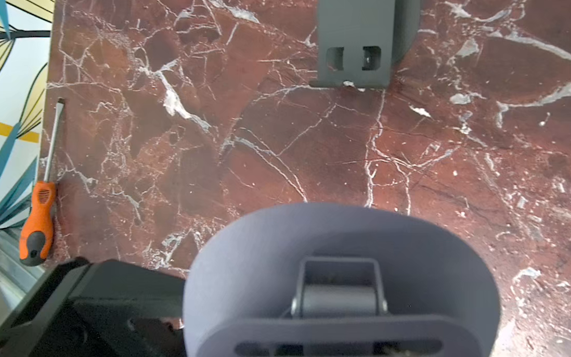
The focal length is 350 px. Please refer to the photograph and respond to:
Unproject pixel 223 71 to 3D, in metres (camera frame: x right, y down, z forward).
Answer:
(-0.055, -0.094, 0.335)

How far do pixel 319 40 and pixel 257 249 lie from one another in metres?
0.213

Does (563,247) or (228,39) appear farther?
(228,39)

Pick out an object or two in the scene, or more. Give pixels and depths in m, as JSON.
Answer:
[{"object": "table", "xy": [547, 182], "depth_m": 0.200}, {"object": "purple phone stand", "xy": [339, 345], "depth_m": 0.073}, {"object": "dark stand", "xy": [361, 26], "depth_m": 0.241}]

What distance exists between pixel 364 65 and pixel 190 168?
0.203 metres

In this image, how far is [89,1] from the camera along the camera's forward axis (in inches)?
17.12

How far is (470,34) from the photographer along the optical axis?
0.218 metres

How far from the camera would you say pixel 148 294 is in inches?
5.46

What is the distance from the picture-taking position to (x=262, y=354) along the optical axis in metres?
0.076

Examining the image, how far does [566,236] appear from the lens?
197 mm

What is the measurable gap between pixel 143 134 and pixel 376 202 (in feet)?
0.870

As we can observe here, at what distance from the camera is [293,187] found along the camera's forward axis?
303 millimetres

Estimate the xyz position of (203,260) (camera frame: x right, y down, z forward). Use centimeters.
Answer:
(-1.8, 1.8, 8.7)

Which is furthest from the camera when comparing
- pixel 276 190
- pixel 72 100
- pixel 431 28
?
pixel 72 100

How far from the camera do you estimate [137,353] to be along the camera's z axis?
152mm

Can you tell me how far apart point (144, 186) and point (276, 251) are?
0.354m

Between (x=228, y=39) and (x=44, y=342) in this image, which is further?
(x=228, y=39)

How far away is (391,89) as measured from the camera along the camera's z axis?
251 millimetres
